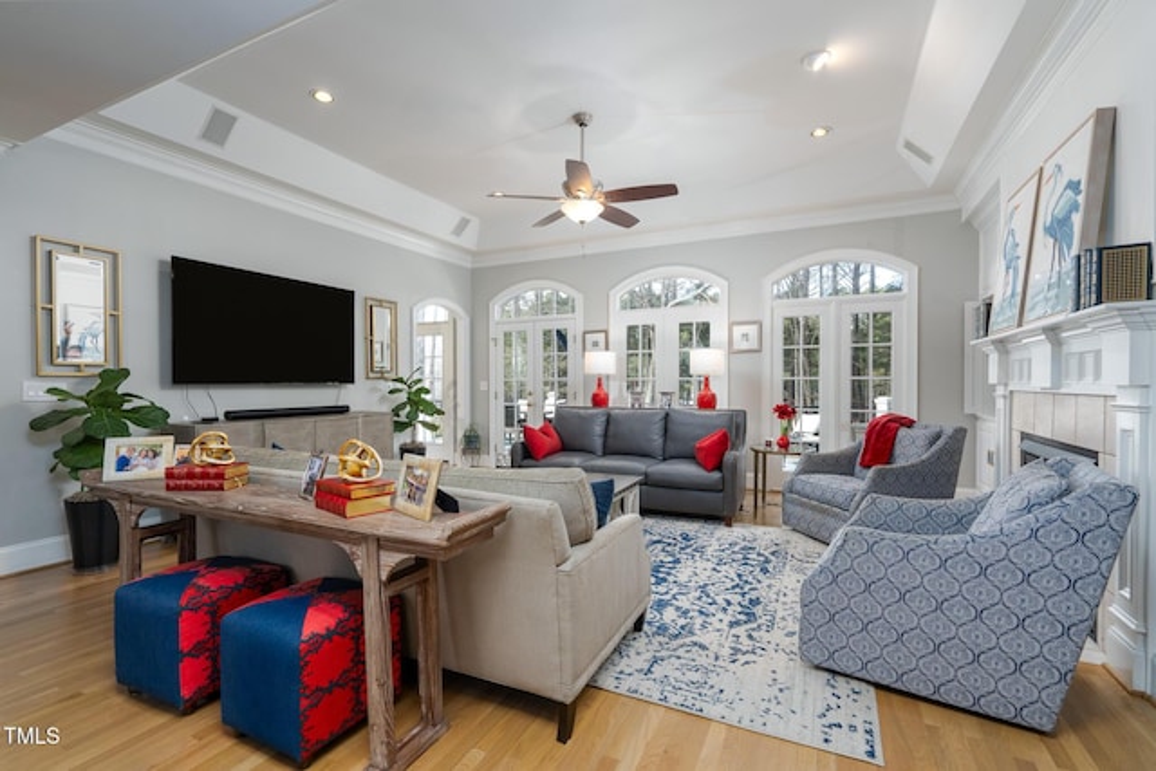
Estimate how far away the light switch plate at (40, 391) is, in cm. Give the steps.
Endpoints: (21, 398), (54, 398)
Real size ≈ 21.3 cm
Size in pixels = 54 − 21 = 33 px
Focal length ≈ 550 px
Distance = focal length × real size / size in pixels = 550 × 21.3 / 33 = 355.0 cm
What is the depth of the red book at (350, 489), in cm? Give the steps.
Endpoints: (315, 486), (393, 490)
Real size ≈ 26.4 cm
Size in pixels = √((393 − 315)² + (490 − 486)²) = 78 px
Distance = focal length × real size / size in pixels = 550 × 26.4 / 78 = 186.2 cm
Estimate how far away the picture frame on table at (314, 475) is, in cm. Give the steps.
Endpoints: (321, 452), (306, 498)
Real size ≈ 18.6 cm
Size in pixels = √((321 − 306)² + (498 − 452)²) = 48 px
Distance = focal length × real size / size in pixels = 550 × 18.6 / 48 = 213.1 cm
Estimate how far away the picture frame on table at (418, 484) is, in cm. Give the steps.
Endpoints: (422, 456), (412, 518)
Real size ≈ 20.4 cm
Size in pixels = √((422 − 412)² + (518 − 456)²) = 63 px
Distance = focal length × real size / size in pixels = 550 × 20.4 / 63 = 178.1 cm
